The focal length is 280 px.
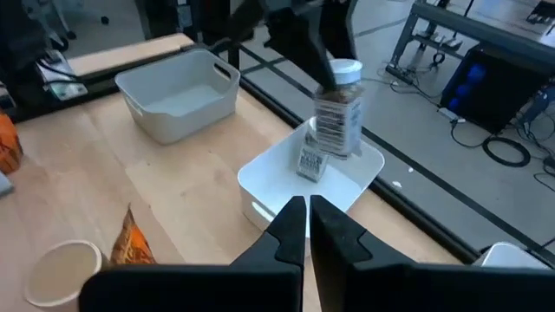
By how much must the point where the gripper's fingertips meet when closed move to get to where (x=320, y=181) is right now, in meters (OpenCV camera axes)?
(0.060, 0.022, 0.369)

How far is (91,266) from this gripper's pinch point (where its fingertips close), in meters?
0.238

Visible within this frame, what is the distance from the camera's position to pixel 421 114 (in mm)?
2132

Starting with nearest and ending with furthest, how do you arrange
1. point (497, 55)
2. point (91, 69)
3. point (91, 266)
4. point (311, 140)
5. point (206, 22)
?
point (91, 266) → point (311, 140) → point (91, 69) → point (497, 55) → point (206, 22)

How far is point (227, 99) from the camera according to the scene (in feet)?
1.786

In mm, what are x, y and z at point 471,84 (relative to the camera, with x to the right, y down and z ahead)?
(1395, -533, 2019)

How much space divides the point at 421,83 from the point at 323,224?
2.738 meters

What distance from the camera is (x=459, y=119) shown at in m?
2.117

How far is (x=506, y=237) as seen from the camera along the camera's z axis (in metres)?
1.438

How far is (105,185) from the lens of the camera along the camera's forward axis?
43.1 cm

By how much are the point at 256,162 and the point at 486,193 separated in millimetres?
1770

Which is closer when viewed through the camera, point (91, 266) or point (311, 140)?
point (91, 266)

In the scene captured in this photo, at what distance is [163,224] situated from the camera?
398 mm

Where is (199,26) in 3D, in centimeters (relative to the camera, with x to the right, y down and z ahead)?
(-63.8, -104.9, 222.8)

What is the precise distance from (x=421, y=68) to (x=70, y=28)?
3.296 m

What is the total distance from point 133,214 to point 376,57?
2794 mm

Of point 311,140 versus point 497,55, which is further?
point 497,55

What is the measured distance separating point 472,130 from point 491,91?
11.41 inches

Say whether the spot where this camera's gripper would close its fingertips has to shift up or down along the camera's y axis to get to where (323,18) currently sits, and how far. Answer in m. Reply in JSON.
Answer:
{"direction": "up", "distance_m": 0.172}

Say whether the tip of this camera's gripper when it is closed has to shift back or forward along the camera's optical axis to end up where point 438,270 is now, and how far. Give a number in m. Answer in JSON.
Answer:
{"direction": "back", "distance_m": 0.074}

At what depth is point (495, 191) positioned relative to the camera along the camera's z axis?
1659mm

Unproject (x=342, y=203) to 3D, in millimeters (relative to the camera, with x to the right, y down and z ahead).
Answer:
(103, 73, 451)

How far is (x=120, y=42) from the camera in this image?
2490 mm

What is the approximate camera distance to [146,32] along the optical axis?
230.5 cm

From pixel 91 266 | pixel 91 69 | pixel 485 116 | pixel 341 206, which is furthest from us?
pixel 485 116

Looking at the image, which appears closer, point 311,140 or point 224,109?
point 311,140

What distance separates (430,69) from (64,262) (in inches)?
118.92
